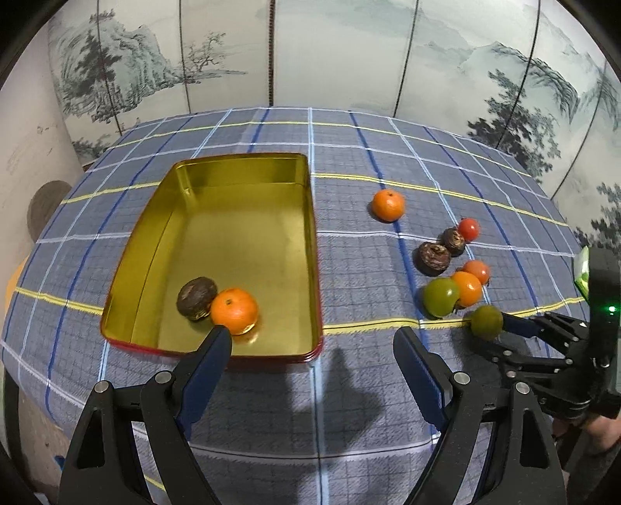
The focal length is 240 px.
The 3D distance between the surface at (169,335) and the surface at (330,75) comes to 93 cm.
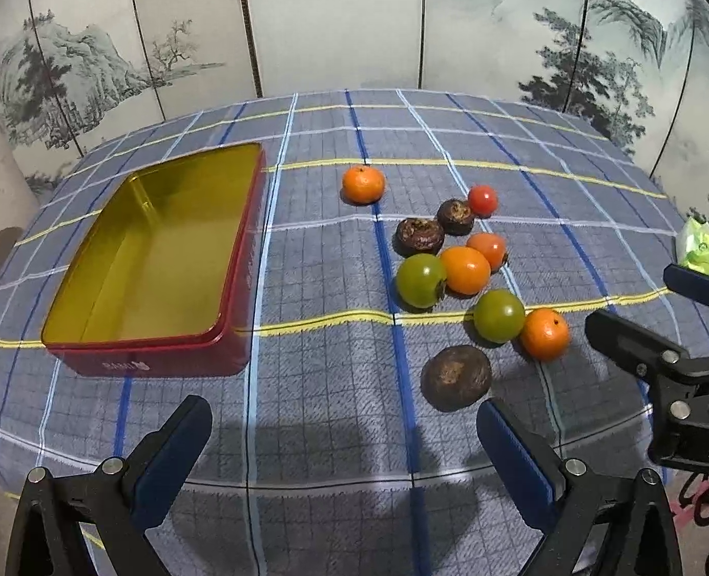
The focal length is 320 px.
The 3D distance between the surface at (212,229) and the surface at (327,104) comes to 36 cm.
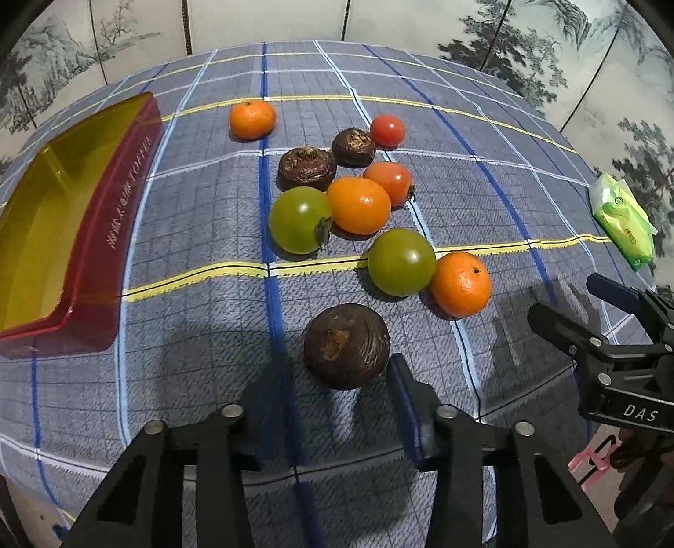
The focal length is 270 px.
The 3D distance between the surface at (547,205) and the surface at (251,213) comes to 30 cm.
